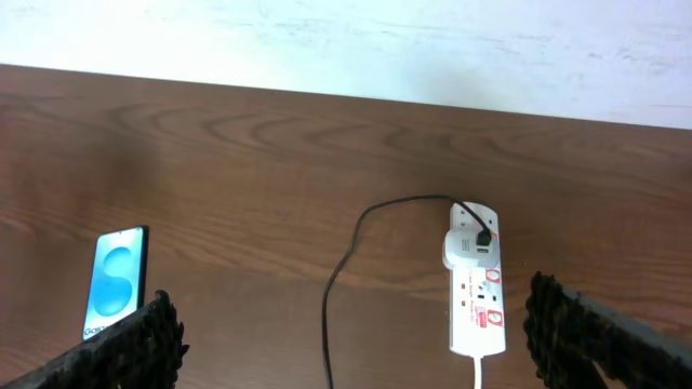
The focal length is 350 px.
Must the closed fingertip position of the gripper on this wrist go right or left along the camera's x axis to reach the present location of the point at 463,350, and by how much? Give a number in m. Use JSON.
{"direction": "right", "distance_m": 0.148}

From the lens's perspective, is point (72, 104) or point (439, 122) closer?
point (439, 122)

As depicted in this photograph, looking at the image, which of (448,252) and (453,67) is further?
(453,67)

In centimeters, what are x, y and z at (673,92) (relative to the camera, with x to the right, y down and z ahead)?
(51.6, -15.7, 54.4)

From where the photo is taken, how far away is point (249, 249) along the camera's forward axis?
20.78 inches

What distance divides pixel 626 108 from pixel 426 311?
48.6 cm

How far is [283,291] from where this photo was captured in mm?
495

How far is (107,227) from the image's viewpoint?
0.556m

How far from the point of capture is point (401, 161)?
0.591 meters

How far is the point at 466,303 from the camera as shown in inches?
17.81

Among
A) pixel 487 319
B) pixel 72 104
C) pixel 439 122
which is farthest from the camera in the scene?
pixel 72 104

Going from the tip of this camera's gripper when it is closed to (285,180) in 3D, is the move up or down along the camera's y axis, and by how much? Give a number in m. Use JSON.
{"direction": "up", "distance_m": 0.054}

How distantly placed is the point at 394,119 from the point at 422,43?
13.9 centimetres

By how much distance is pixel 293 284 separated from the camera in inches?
19.62

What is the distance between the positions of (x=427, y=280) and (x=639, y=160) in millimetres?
418

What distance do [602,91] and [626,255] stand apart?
10.34 inches

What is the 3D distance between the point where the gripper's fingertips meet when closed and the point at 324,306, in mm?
407

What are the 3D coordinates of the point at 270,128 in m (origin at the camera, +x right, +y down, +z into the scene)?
(-0.131, -0.118, 0.638)

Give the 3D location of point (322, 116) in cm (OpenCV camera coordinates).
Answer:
(-3.7, -14.1, 64.6)

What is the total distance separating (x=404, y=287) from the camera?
0.490 metres

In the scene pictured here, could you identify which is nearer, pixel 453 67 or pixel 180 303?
pixel 180 303

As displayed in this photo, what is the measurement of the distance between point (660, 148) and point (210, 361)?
775 millimetres

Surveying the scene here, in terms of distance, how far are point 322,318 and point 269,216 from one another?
0.579 ft

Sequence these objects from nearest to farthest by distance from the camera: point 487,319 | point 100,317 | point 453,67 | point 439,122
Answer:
point 487,319 → point 100,317 → point 453,67 → point 439,122

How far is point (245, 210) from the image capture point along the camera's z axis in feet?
1.837

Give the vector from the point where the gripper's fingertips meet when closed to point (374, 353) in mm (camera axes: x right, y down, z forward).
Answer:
(41, 173, 356)

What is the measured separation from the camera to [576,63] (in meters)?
0.527
